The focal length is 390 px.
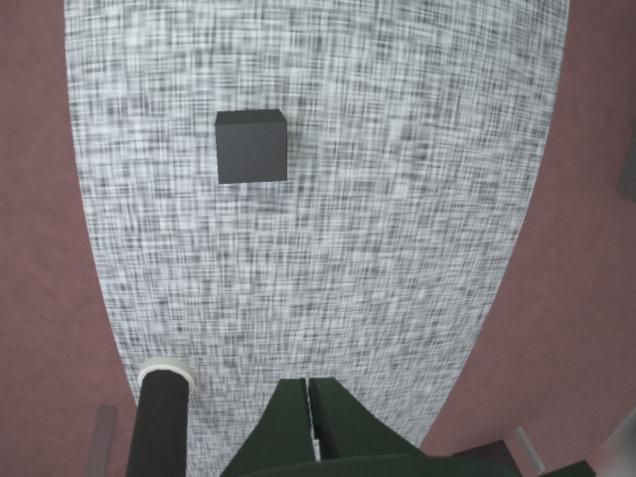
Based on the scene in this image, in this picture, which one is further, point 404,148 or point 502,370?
point 502,370

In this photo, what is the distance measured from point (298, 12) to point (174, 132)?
0.18 m

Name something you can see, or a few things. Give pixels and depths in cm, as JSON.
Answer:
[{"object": "box", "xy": [251, 146], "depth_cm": 34.0}]

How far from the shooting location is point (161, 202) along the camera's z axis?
41.2 cm

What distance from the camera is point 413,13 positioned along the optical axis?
0.36 meters

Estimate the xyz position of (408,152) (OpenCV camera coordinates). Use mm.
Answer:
(109, -101, 444)

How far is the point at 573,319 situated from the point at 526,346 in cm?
34.4

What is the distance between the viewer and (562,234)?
1461 mm

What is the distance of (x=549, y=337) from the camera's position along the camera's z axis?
1.83m

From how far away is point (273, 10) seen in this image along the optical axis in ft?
1.10

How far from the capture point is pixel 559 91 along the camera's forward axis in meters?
1.13

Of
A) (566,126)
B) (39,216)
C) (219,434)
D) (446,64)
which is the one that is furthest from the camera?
(566,126)

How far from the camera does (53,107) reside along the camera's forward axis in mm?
842

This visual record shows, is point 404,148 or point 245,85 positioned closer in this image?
point 245,85

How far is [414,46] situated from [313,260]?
286 millimetres

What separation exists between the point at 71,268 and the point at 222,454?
811 mm

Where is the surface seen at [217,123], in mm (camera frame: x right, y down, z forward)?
(-88, -102, 327)

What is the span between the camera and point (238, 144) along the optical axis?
337 millimetres
